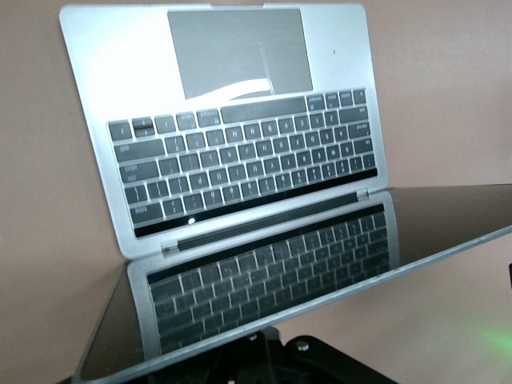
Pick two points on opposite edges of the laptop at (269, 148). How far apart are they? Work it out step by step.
Physical size ≈ 30.1 cm
Edge pixels: (104, 189), (379, 122)
Apparent size = √((379 - 104)² + (189 - 122)²) = 283 px
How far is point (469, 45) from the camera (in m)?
0.413
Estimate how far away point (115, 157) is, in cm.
26.4
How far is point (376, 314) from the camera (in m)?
0.392
